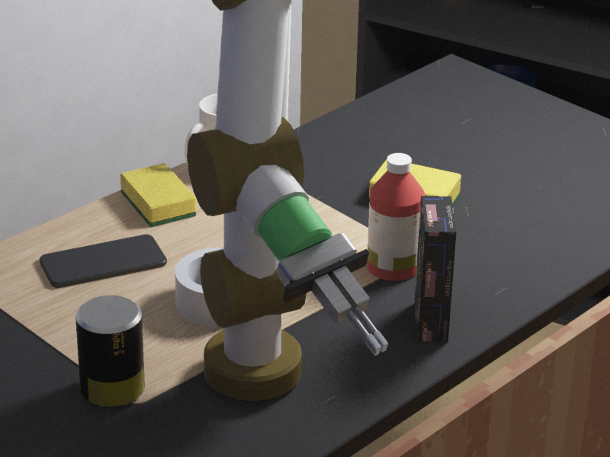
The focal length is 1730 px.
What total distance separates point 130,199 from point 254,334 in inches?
17.98

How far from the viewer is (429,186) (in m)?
2.340

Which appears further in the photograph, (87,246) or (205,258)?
(87,246)

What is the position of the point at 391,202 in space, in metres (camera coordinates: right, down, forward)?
(0.107, -0.032, 2.145)

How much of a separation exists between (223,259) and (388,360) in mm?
265

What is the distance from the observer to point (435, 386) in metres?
2.026

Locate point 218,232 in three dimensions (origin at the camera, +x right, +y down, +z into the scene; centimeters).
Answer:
(-11.5, 0.6, 229.2)

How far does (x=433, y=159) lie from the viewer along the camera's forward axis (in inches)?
97.37

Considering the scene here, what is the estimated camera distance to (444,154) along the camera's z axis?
8.153ft

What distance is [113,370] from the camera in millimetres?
1937

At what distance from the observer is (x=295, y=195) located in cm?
172.9

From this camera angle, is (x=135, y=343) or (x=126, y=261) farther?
(x=126, y=261)

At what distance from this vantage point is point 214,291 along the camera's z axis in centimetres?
194.4

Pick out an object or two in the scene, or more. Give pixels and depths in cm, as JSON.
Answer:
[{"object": "sponge", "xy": [158, 194], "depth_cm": 231.3}, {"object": "bottle", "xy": [394, 222], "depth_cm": 215.5}]

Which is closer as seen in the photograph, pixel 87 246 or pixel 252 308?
pixel 252 308

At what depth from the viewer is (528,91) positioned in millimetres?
2660

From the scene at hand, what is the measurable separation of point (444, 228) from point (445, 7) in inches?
60.72

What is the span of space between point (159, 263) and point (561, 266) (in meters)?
0.519
